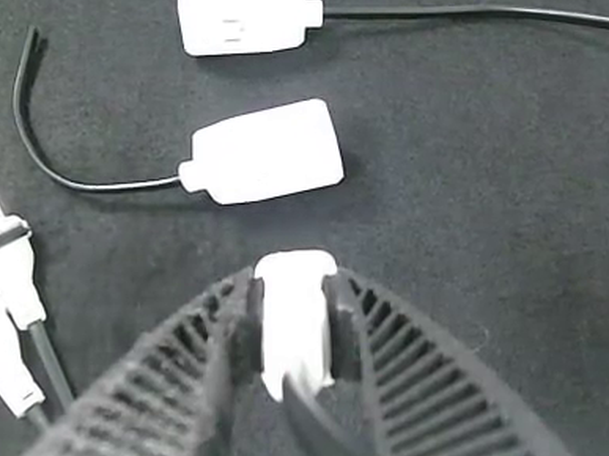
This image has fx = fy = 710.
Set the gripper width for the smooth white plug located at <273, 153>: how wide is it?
3.0 centimeters
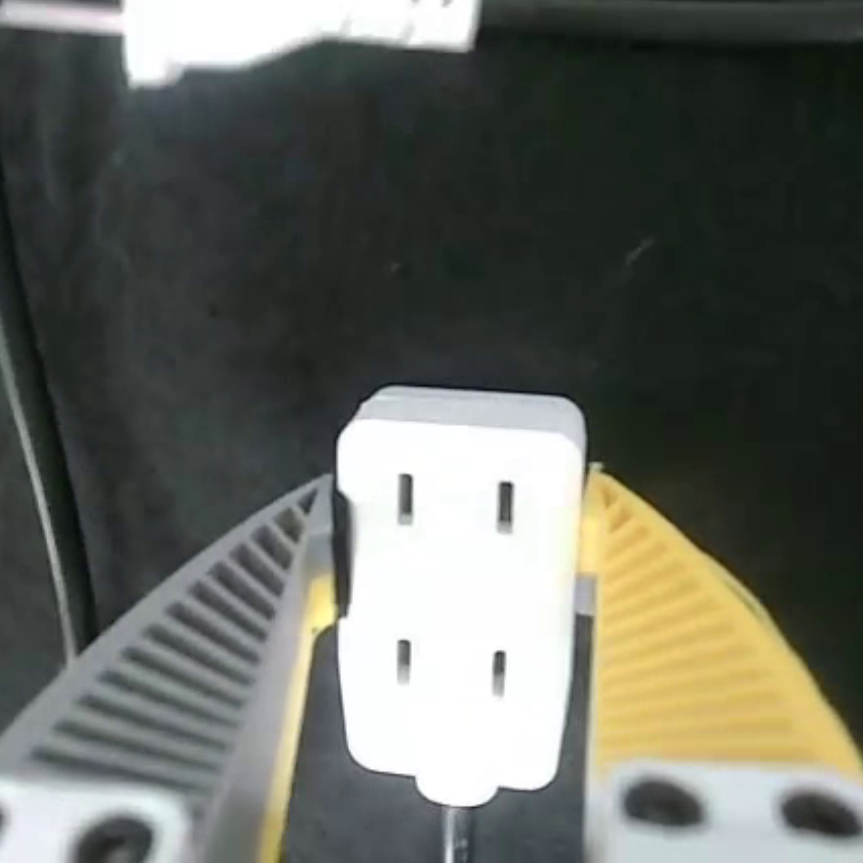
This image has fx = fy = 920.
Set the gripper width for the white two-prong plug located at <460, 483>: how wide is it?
2.8 centimeters
